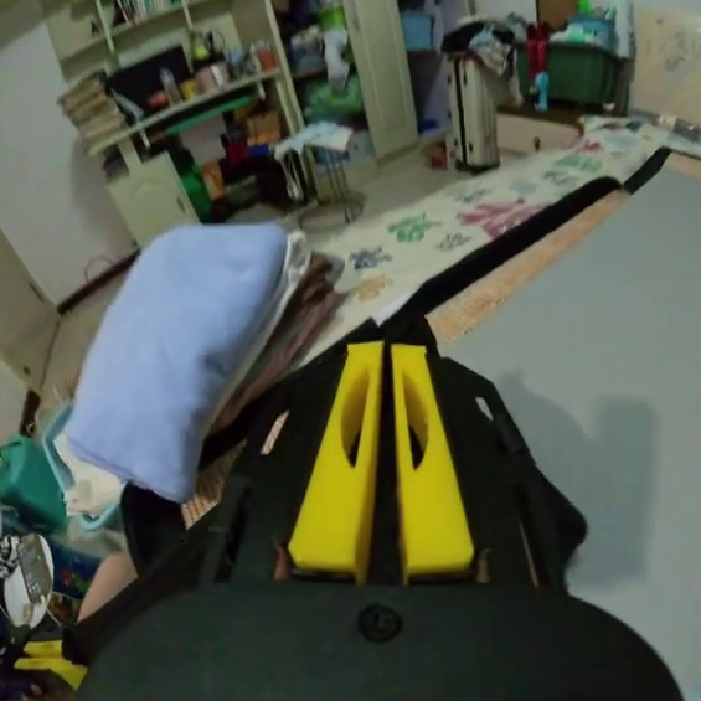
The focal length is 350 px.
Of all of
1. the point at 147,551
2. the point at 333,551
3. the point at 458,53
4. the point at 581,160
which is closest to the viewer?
the point at 333,551

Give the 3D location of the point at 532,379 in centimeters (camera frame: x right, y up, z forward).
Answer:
(23.0, -3.6, 40.2)

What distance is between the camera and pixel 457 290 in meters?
0.563

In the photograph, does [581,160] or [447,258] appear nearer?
[447,258]

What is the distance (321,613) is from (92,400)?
47.8 cm

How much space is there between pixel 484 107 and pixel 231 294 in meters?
2.213

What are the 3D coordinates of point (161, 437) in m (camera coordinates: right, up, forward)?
(-0.217, -0.098, 0.362)

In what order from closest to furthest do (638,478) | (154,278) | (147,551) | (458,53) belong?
1. (638,478)
2. (147,551)
3. (154,278)
4. (458,53)

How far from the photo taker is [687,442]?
0.275m

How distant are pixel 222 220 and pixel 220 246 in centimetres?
238.6

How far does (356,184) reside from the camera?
247.4cm

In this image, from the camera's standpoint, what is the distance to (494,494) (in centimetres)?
6.6

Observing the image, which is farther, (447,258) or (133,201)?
(133,201)

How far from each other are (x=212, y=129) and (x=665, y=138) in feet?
8.793

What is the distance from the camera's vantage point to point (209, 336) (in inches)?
16.54

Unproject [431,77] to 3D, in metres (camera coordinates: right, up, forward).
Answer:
(0.632, 2.306, 2.367)

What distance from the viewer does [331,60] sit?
6.040 feet

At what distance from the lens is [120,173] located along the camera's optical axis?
1.807 m

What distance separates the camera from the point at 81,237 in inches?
88.15

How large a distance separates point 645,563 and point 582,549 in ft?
0.230

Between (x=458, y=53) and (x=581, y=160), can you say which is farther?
(x=458, y=53)

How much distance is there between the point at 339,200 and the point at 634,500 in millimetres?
2470

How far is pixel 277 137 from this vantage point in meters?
2.108
